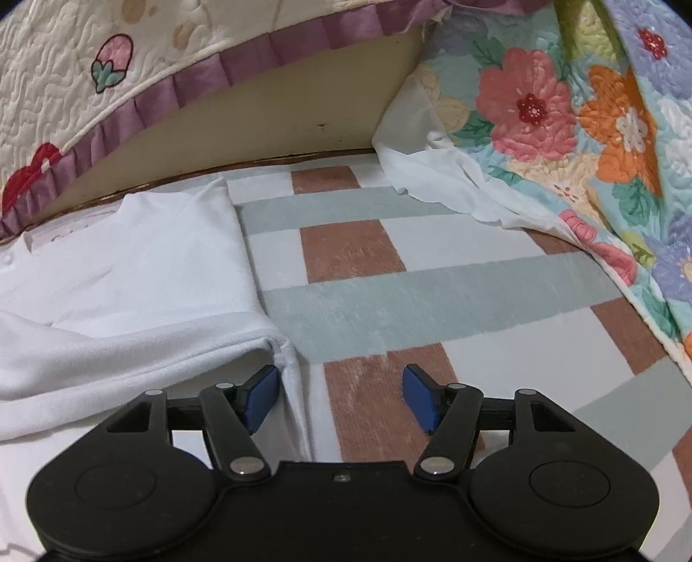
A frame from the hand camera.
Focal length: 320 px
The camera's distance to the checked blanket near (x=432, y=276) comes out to 219 mm.
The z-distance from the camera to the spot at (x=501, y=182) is 312 mm.
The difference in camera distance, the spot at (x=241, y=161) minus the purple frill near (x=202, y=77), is 104 mm.
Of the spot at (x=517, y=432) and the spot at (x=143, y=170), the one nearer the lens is the spot at (x=517, y=432).
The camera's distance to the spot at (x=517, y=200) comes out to 288 mm.
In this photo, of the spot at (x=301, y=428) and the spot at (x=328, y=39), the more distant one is the spot at (x=328, y=39).
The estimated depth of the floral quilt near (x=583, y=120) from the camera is 292 mm.
